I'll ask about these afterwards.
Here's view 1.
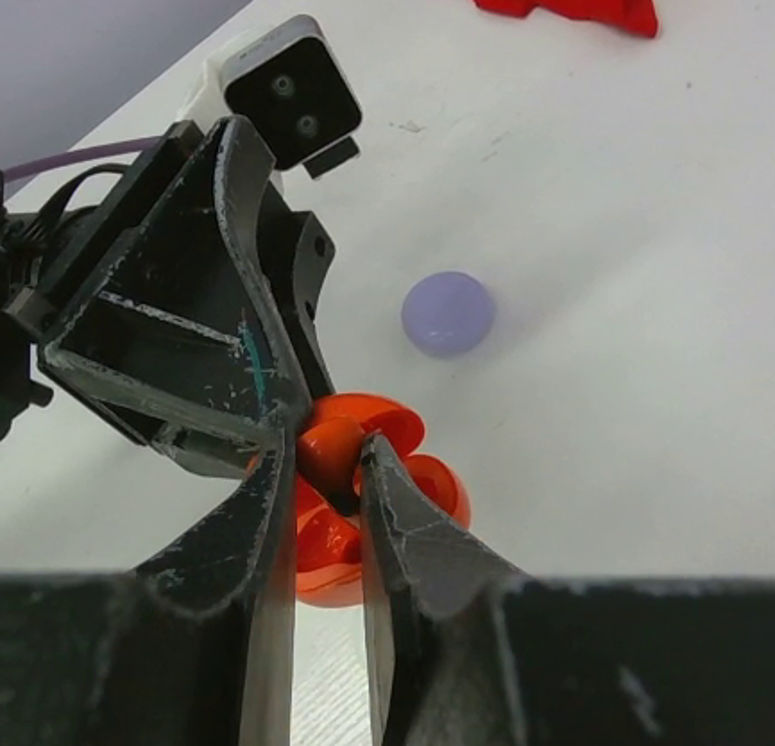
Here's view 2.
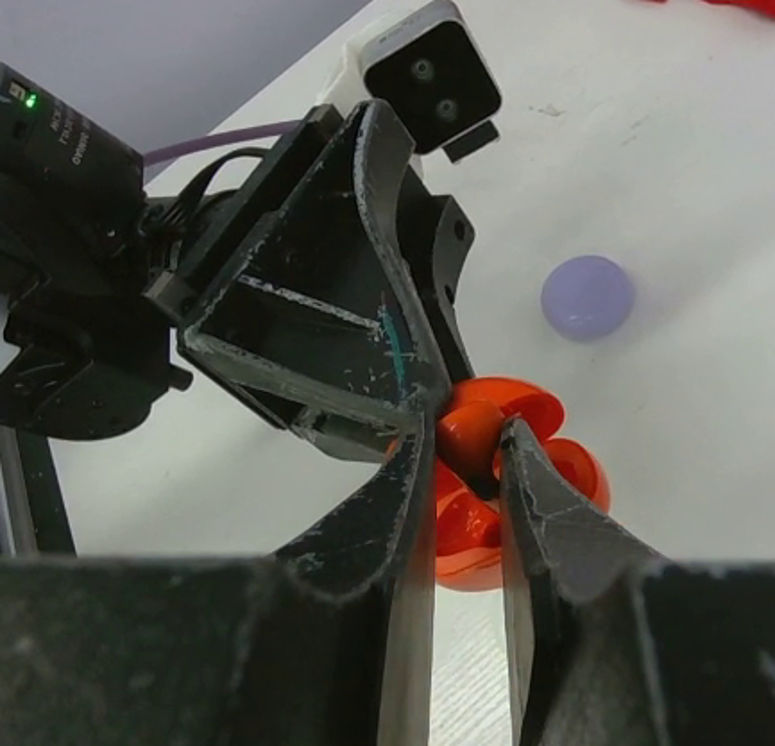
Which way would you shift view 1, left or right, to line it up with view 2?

Right.

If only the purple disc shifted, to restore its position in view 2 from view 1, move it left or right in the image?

Right.

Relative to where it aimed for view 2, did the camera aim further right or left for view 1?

Right.

